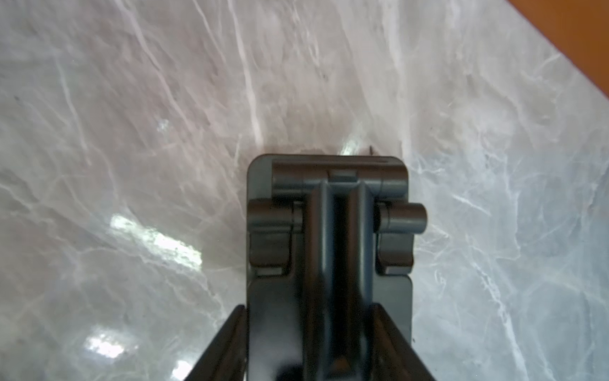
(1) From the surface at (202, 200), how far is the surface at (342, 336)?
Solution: 74 millimeters
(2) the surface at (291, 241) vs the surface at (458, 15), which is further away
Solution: The surface at (458, 15)
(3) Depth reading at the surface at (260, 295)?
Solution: 89 millimeters
